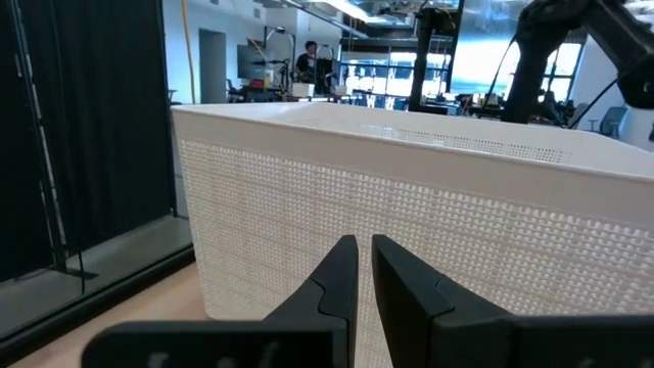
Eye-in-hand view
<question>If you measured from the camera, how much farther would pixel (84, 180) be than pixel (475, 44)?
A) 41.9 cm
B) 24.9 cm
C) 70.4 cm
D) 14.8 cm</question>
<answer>C</answer>
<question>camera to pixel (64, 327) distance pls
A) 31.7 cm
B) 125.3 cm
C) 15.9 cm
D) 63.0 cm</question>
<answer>A</answer>
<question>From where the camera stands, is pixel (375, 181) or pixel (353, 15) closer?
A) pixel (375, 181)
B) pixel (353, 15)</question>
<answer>A</answer>
